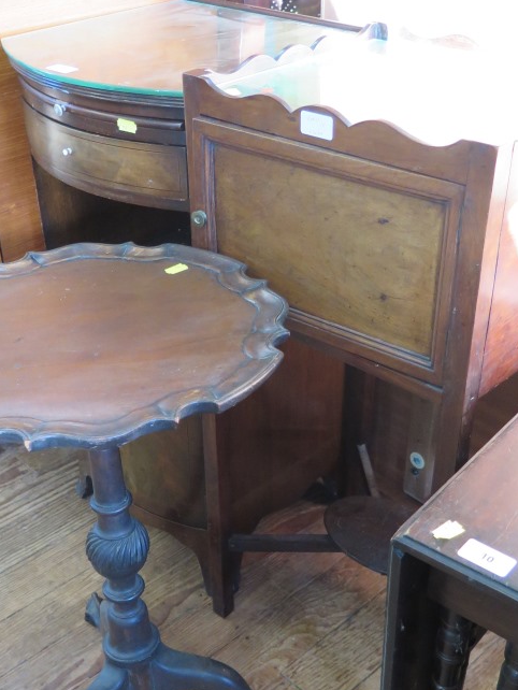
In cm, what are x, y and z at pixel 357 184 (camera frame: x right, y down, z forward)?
(13, -21, 122)

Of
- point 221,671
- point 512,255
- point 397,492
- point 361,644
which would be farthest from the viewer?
point 397,492

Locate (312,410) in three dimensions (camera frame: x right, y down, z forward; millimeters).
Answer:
(109, 134, 1847)

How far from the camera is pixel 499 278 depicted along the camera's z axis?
3.81 ft

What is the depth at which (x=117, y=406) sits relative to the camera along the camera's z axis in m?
1.04

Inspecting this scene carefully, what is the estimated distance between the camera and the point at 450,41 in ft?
5.47

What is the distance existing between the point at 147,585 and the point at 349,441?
533mm

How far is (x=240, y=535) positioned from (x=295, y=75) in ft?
2.79

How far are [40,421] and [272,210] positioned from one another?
522mm

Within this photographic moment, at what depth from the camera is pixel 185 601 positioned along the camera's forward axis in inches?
70.4

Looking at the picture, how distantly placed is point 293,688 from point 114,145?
1.00 m

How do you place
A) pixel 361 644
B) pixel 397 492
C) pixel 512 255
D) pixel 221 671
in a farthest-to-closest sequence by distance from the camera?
1. pixel 397 492
2. pixel 361 644
3. pixel 221 671
4. pixel 512 255

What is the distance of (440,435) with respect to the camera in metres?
1.26

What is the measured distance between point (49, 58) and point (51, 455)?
101 cm

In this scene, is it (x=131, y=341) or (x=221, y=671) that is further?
(x=221, y=671)

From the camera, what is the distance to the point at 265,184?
134 centimetres

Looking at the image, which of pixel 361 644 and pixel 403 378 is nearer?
pixel 403 378

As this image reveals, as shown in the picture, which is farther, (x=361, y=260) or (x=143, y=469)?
(x=143, y=469)

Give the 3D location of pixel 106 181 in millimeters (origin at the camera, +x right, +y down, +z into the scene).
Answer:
(-264, -283, 1580)

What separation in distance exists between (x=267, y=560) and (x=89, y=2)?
4.06 ft

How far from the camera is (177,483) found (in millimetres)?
1762

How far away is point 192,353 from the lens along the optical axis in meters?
1.15

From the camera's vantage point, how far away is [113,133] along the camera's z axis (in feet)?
4.99
